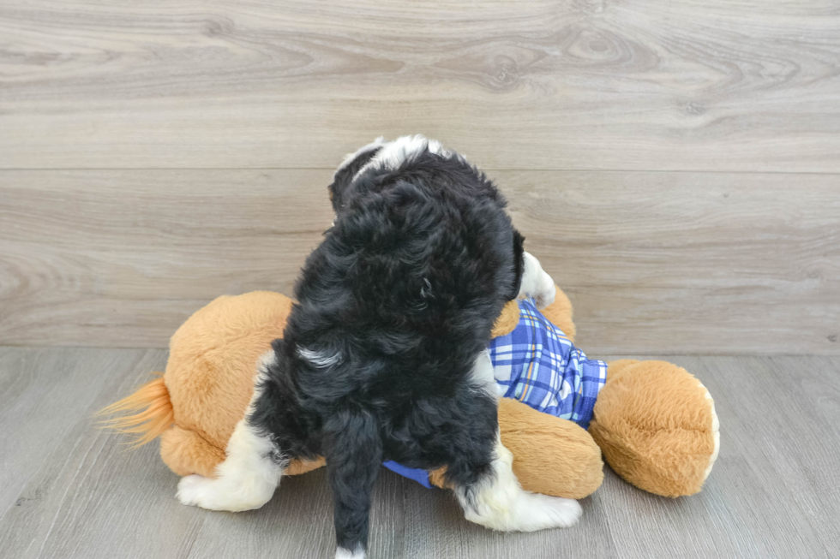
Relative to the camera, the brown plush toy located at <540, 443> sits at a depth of 52.4 centimeters.
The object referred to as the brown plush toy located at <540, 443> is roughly 46.0 centimeters long.
